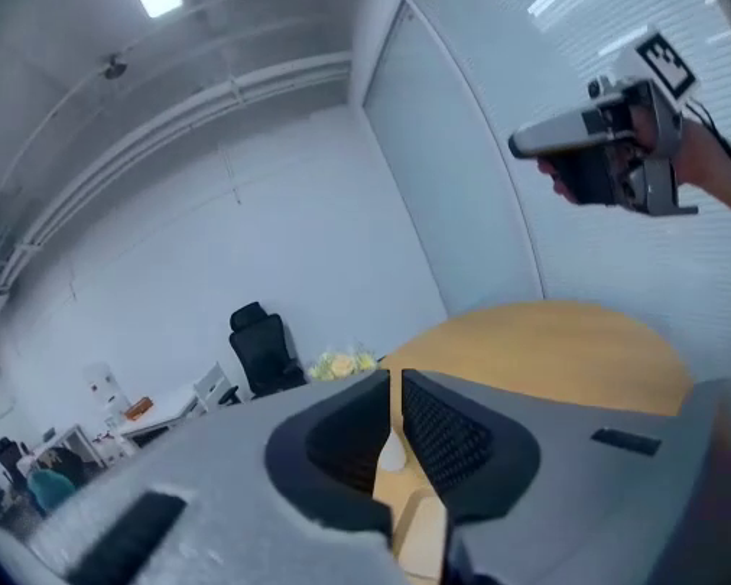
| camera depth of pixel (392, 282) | 217 cm |
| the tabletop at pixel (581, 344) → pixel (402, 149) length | 162 cm |
